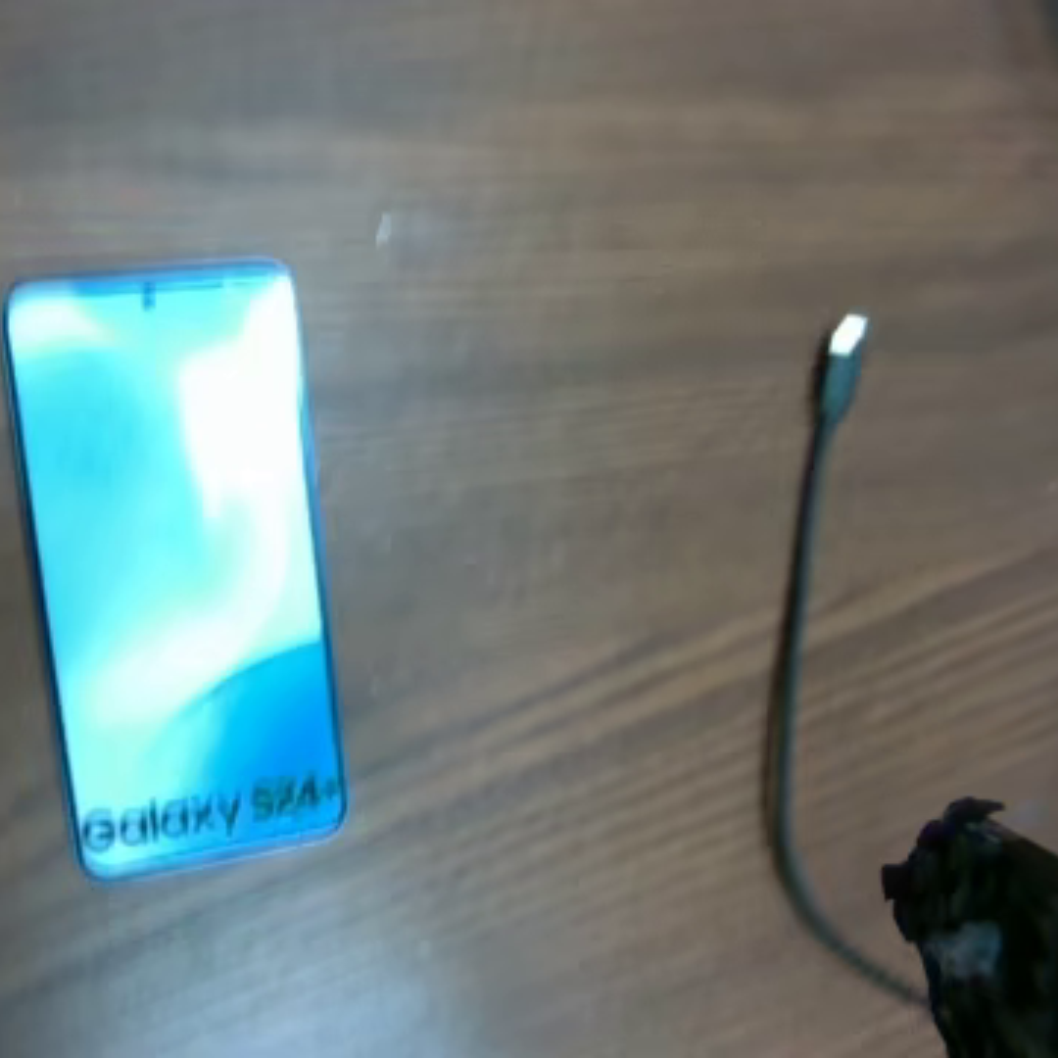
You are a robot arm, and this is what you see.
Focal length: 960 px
How long is the phone at [151, 354] (centimetres)? Number only. 15.9
Let's figure out how wide the phone at [151, 354] is. Use centimetres. Number only. 7.5
Compute the depth of the phone at [151, 354] in camera coordinates. Use centimetres. Number only. 24.9
